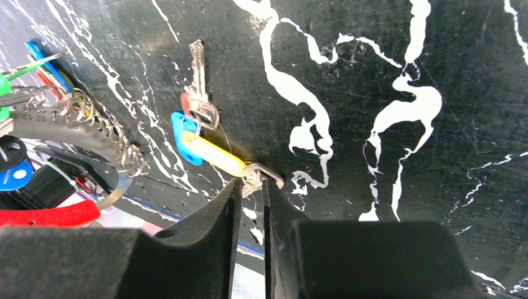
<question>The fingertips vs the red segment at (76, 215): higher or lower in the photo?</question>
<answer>The fingertips are higher in the photo.</answer>
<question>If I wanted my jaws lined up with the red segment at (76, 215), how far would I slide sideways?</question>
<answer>I'd say 13.1 centimeters to the left.</answer>
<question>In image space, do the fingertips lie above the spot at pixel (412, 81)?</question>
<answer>No.</answer>
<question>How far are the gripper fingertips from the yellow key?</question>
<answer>The yellow key is 4.1 centimeters away.</answer>
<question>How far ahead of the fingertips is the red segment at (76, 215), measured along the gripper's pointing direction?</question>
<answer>The red segment at (76, 215): 1.0 centimeters.</answer>
